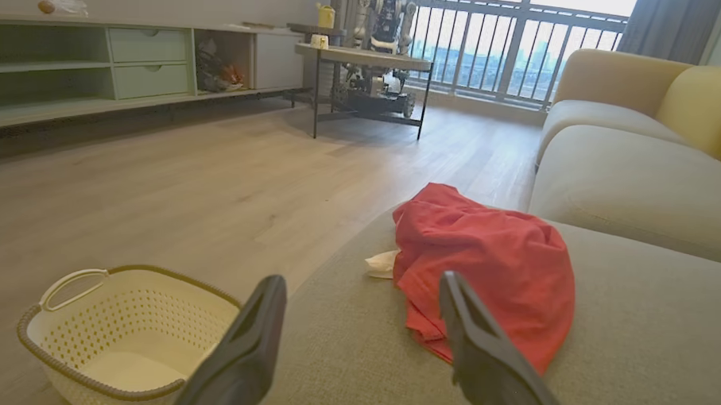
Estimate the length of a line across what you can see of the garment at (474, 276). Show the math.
Actual size ≈ 15.0 cm
Edges: (394, 267), (574, 288)
Apparent size = √((574 − 394)² + (288 − 267)²) = 181 px
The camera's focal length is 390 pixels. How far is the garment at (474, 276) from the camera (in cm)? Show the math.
Distance from the camera = focal length × actual size ÷ apparent size = 390 × 15.0 ÷ 181 = 32.3 cm
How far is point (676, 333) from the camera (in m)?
0.32
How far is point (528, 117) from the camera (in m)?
3.65
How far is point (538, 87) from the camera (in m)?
3.65
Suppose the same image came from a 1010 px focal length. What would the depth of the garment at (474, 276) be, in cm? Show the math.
Distance from the camera = focal length × actual size ÷ apparent size = 1010 × 15.0 ÷ 181 = 83.7 cm
